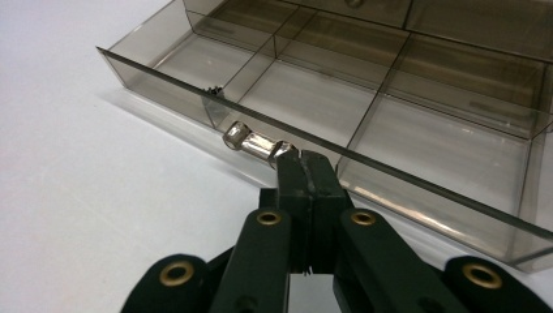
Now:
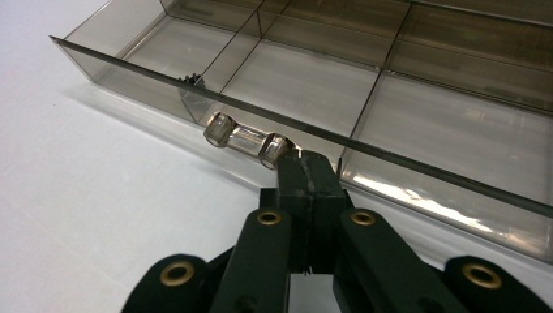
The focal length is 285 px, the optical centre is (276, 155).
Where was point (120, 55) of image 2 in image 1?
[151, 64]
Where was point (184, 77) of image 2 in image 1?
[207, 88]
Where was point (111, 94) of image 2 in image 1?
[142, 99]
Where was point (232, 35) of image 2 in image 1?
[252, 55]
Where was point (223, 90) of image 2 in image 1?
[240, 101]
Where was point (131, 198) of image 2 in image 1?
[157, 189]
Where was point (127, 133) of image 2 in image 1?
[155, 134]
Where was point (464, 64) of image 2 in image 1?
[450, 92]
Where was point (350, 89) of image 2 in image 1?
[350, 107]
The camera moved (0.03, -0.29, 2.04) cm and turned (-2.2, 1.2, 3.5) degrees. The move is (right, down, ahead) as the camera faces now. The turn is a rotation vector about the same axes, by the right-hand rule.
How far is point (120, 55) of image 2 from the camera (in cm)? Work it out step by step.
Match in image 1: (151, 64)
Lens distortion: small
Corrected for the turn = (151, 64) rotated by (2.2, -1.2, -3.5) degrees = (136, 59)
Disparity in x = 136 - 120 = 16 px
Pixels from centre = 136 - 276 = -140 px
Depth = (focal length * move right - pixels from centre * move ahead) / disparity = (285 * 0.03 - (-140) * 2.04) / 16 = (8.55 - (-285.6)) / 16 = 294.15 / 16 = 18.4 cm
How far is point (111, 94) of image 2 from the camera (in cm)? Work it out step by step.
Match in image 1: (142, 99)
Lens distortion: small
Corrected for the turn = (142, 99) rotated by (2.2, -1.2, -3.5) degrees = (130, 96)
Disparity in x = 130 - 111 = 19 px
Pixels from centre = 130 - 276 = -146 px
Depth = (focal length * move right - pixels from centre * move ahead) / disparity = (285 * 0.03 - (-146) * 2.04) / 19 = (8.55 - (-297.84)) / 19 = 306.39 / 19 = 16.1 cm
